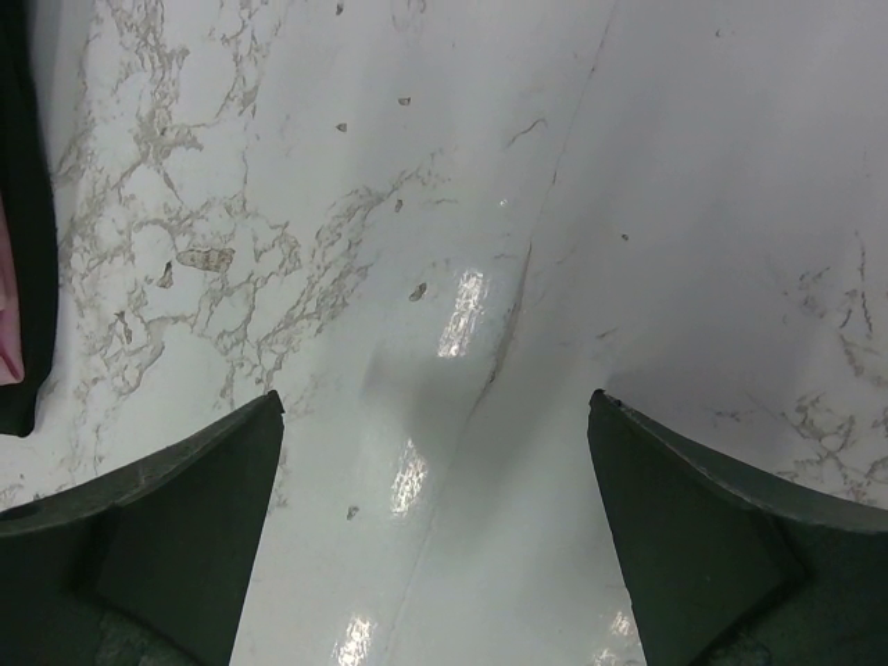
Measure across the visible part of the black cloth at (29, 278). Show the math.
Actual size ≈ 15.5 cm
Edge pixels: (29, 71), (29, 433)
Apparent size = 433 − 71 = 362 px
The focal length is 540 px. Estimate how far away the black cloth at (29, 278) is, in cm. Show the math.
Distance from the camera = focal length × actual size / apparent size = 540 × 15.5 / 362 = 23.1 cm
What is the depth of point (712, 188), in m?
0.139
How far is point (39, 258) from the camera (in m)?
0.224
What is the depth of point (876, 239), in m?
0.127
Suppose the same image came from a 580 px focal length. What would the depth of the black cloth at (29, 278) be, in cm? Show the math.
Distance from the camera = focal length × actual size / apparent size = 580 × 15.5 / 362 = 24.8 cm
